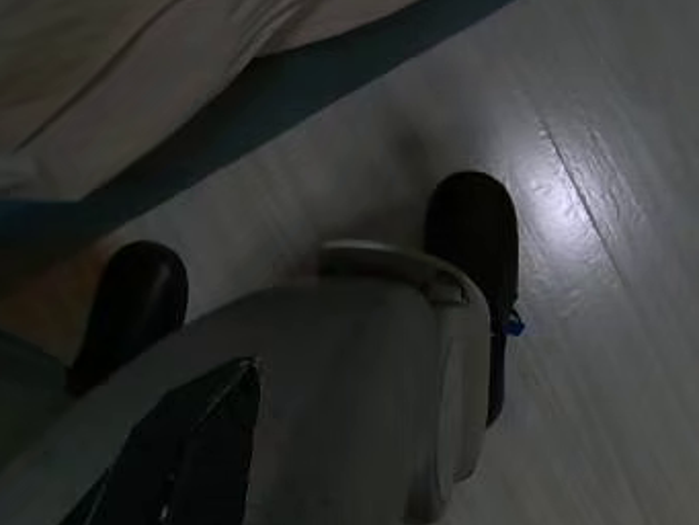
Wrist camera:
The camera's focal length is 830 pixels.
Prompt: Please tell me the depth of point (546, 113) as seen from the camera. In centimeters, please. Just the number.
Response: 61.2

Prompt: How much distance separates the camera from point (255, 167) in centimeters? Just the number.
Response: 65.8

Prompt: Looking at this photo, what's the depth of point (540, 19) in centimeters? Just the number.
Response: 61.0

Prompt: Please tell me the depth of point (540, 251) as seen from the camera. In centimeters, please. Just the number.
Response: 61.8

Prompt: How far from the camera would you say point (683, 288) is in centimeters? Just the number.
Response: 60.4

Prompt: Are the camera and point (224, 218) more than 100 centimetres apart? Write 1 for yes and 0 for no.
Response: 0

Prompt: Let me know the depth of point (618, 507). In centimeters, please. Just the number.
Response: 63.4

